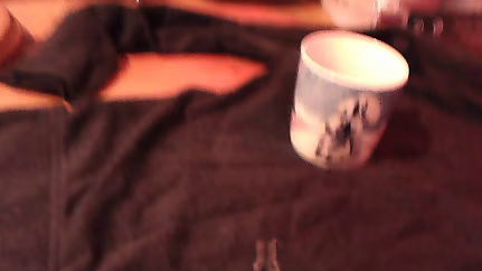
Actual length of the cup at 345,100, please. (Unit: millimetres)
112 mm.
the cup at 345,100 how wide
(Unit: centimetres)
7.3 cm.
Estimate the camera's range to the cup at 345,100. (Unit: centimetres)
36.4 cm.
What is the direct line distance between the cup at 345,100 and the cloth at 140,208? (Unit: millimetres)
163 mm.
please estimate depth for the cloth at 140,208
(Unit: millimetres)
333 mm.
